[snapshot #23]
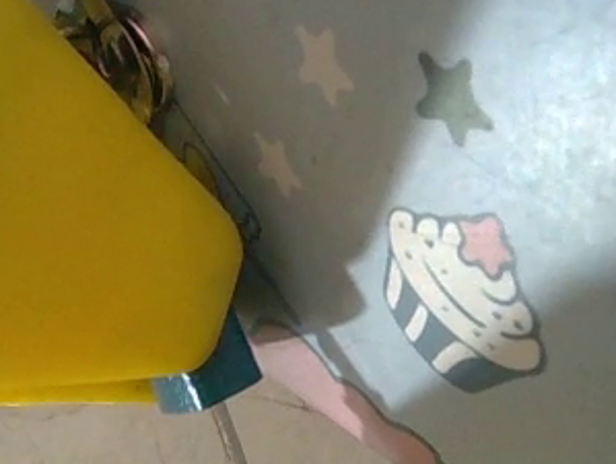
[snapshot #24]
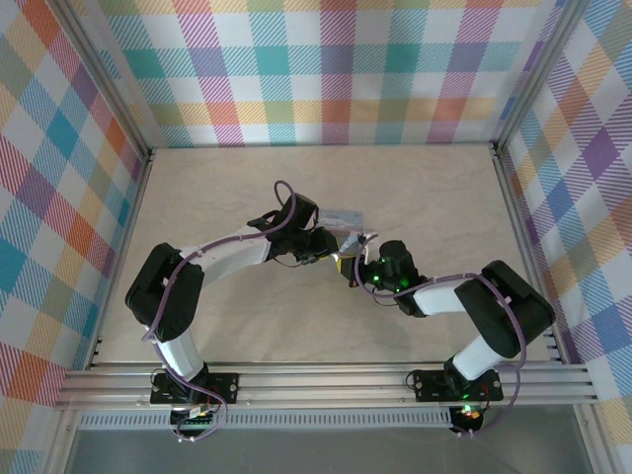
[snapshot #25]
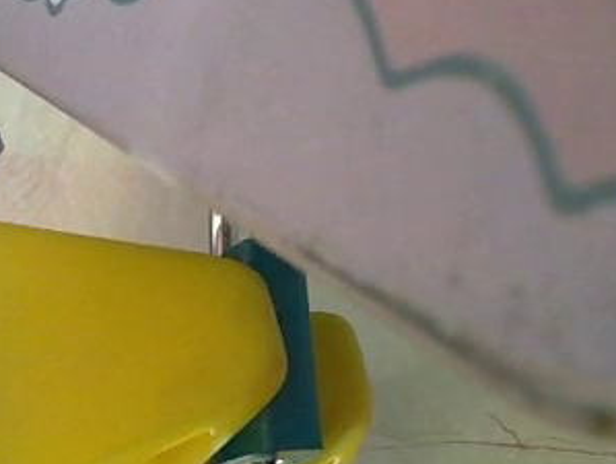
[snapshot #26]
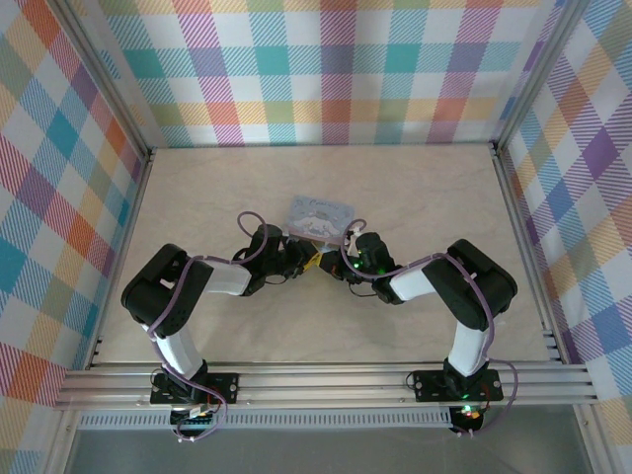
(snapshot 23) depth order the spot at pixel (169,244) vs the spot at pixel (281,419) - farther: The spot at pixel (281,419).
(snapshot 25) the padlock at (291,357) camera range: 0.089 meters.
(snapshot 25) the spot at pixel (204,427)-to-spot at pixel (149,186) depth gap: 0.172 meters.
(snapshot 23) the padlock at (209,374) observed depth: 0.087 meters.
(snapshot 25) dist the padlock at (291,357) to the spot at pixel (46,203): 0.287 meters.
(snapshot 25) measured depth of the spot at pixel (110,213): 0.279 meters.
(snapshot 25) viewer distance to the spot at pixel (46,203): 0.351 meters.
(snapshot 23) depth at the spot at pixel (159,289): 0.072 meters.
